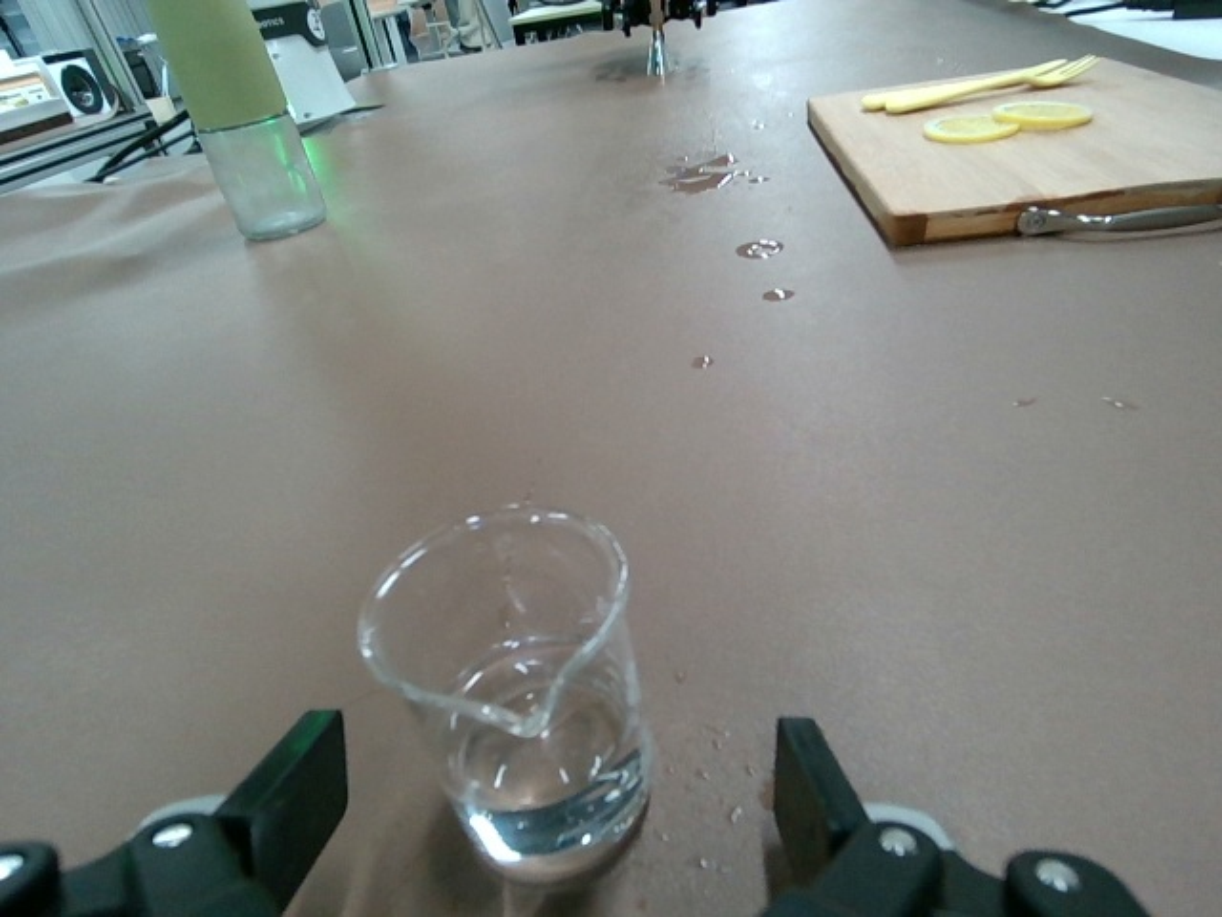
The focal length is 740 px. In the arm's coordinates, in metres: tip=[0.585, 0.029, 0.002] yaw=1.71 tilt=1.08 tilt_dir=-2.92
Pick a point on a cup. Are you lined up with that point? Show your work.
Cup: pixel (508, 688)
Spot straight below the gripper: (566, 730)
Gap right in the picture ≈ -0.016 m
Gap up in the picture ≈ 0.017 m
Picture right, in the arm's axes = (cos(yaw), sin(yaw)) = (cos(1.71), sin(1.71)) = (-0.139, 0.990)
Picture up, in the arm's axes = (-sin(yaw), cos(yaw)) = (-0.990, -0.139)
Move = gap right × picture right + gap up × picture up = -0.016 × (-0.139, 0.990) + 0.017 × (-0.990, -0.139) = (-0.015, -0.018) m
Goal = tip + move = (0.585, 0.029) + (-0.015, -0.018) = (0.570, 0.011) m
Distance to move = √((-0.015)² + (-0.018)²) = 0.023 m
Lined up (within 0.02 m)? 0.023 ≥ 0.02, so no
